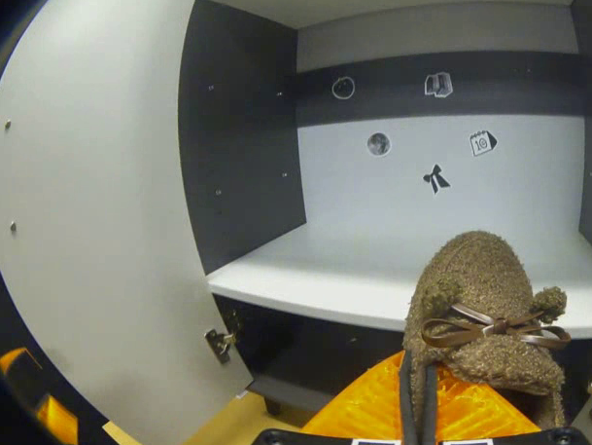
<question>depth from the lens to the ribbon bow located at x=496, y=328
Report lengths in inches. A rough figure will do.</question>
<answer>4in</answer>
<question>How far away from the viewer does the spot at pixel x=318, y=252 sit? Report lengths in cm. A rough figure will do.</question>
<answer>46cm</answer>
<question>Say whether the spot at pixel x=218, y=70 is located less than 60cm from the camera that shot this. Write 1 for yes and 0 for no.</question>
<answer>1</answer>
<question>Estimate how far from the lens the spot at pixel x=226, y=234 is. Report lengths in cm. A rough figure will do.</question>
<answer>44cm</answer>
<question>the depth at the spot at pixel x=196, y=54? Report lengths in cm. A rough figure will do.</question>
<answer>35cm</answer>
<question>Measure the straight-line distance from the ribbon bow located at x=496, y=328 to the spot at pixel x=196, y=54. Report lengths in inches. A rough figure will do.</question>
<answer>18in</answer>
